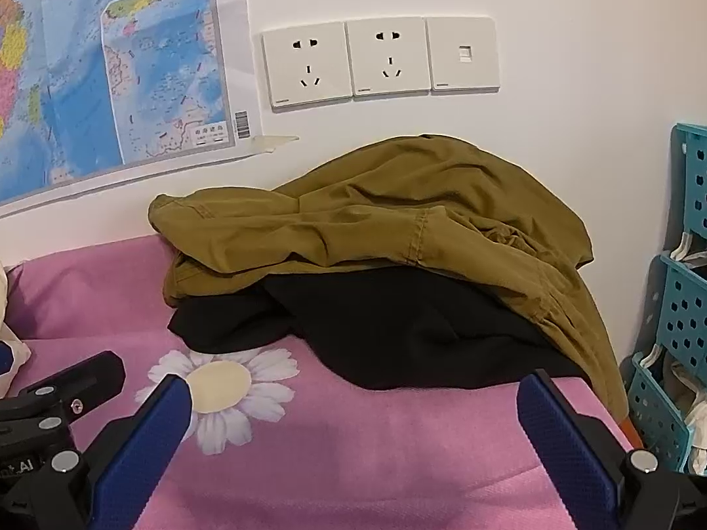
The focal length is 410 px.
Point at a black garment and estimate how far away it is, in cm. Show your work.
Pixel: (387, 327)
Opposite edges: (376, 269), (377, 389)
Apparent size = √((377 − 376)² + (389 − 269)²) = 120 px
Actual size ≈ 8.3 cm
Distance = focal length × actual size ÷ apparent size = 410 × 8.3 ÷ 120 = 28.4 cm
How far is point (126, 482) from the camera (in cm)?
6.8
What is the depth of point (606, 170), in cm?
45.4
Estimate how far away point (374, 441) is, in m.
0.23
